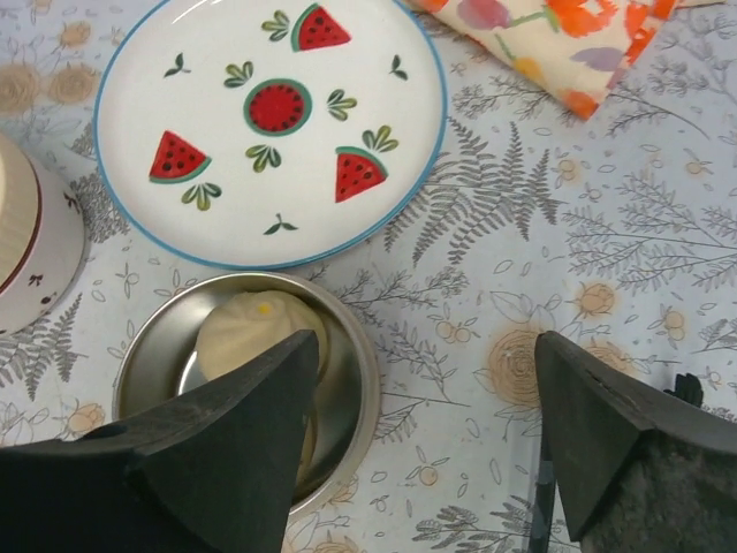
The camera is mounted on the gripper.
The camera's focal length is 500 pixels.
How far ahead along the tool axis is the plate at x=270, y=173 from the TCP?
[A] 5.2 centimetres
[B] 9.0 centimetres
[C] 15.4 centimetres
[C] 15.4 centimetres

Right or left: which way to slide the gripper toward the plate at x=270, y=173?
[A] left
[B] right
[A] left

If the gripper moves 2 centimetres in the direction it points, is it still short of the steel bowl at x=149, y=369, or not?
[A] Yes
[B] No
[A] Yes

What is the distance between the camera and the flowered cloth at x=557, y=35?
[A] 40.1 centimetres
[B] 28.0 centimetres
[B] 28.0 centimetres

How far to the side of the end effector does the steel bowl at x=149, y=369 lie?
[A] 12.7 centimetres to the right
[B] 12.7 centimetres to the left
[B] 12.7 centimetres to the left

